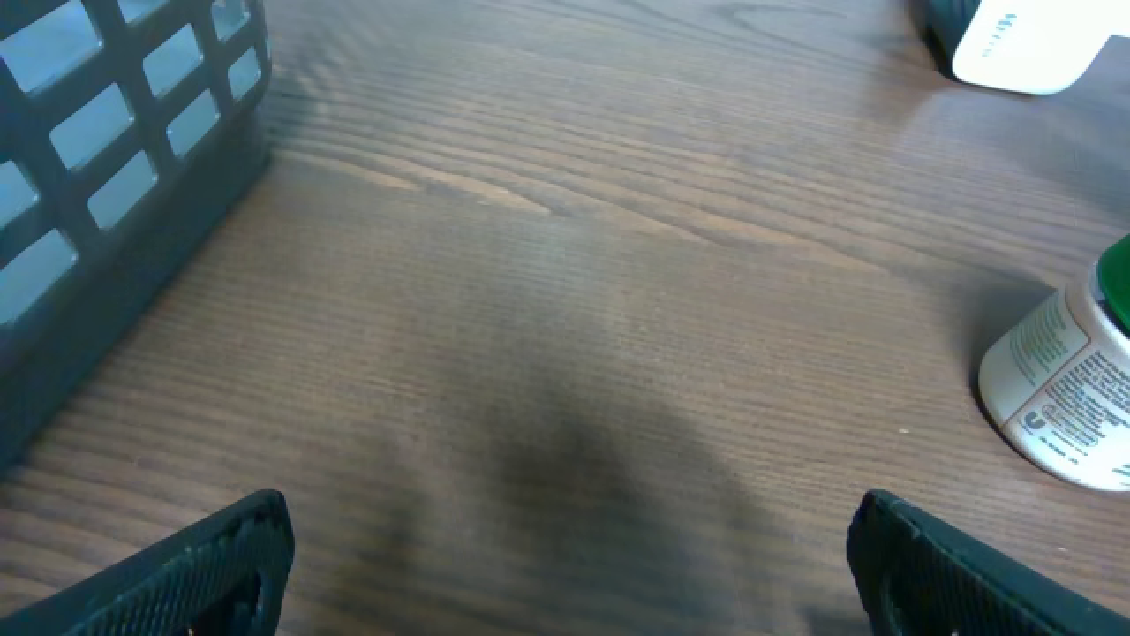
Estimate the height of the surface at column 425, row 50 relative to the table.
0.000 m
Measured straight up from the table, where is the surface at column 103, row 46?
0.089 m
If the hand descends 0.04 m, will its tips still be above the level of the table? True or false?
true
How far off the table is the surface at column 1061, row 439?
0.020 m
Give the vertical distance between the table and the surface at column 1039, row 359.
0.033 m
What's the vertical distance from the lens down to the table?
0.176 m
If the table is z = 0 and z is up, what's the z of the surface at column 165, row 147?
0.052 m
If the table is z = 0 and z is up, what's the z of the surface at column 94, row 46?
0.090 m
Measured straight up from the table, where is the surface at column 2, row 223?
0.068 m
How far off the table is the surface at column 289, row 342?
0.000 m
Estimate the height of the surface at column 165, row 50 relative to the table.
0.077 m
